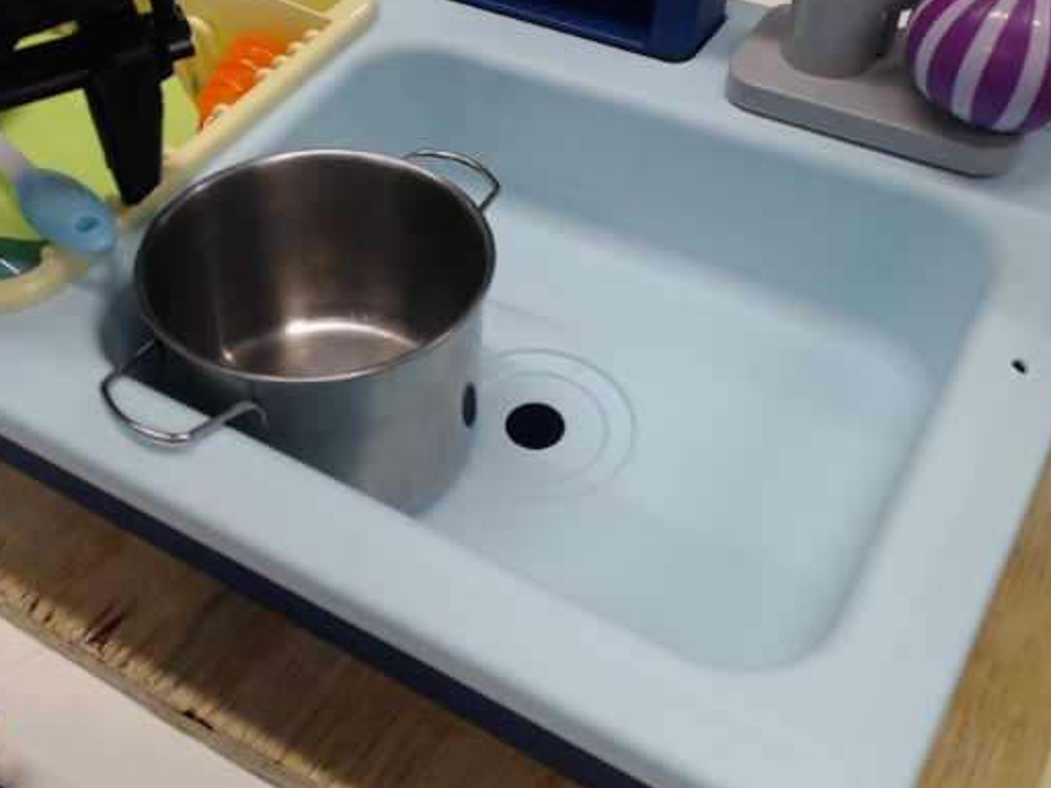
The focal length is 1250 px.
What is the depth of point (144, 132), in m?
0.33
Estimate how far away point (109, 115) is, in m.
0.33
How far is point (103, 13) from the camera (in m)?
0.31
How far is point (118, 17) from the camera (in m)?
0.31
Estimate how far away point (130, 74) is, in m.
0.31
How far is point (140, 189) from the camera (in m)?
0.35
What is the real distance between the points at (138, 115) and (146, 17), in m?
0.03
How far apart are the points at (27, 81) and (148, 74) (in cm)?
3.0
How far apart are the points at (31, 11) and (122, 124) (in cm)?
4.1
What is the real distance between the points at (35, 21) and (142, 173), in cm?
5.7
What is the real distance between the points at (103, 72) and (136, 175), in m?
0.04
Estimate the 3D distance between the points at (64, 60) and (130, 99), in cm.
1.8
